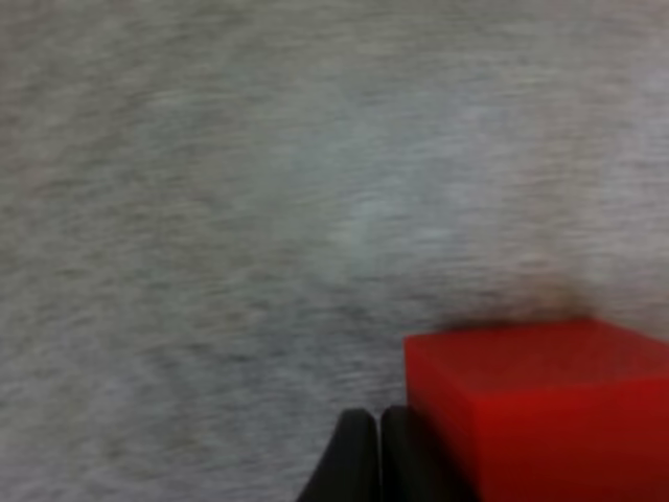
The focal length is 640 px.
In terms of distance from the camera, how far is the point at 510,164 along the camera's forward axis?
0.129 metres

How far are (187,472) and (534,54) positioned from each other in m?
0.111

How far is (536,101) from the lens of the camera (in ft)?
0.418

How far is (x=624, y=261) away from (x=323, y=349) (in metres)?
0.064

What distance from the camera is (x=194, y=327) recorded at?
133 millimetres

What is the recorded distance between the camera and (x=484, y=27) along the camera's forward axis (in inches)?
4.99

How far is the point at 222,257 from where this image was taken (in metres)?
0.132

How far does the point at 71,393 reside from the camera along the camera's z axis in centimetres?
13.5

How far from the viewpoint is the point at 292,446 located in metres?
0.135

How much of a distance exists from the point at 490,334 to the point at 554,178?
34 millimetres

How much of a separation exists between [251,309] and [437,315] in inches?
1.52

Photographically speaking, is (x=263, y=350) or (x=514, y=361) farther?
(x=263, y=350)

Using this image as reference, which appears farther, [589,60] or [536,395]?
[589,60]

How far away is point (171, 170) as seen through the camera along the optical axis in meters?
0.131

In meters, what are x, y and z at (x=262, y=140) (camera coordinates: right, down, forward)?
(-0.017, -0.025, 0.130)

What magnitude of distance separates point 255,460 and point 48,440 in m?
0.044

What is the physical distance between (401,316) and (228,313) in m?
0.036

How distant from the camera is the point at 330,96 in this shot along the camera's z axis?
129mm

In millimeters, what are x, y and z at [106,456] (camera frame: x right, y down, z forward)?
(-51, 41, 136)

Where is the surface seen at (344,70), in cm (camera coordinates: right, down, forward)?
(-0.1, -3.8, 12.8)
